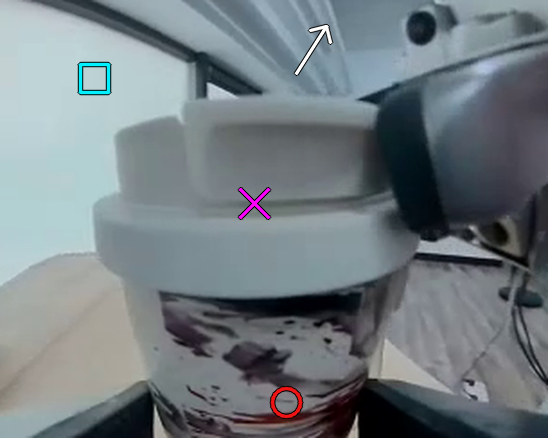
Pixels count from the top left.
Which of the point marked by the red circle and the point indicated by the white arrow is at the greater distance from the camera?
point indicated by the white arrow
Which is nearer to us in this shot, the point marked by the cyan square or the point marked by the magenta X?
point marked by the magenta X
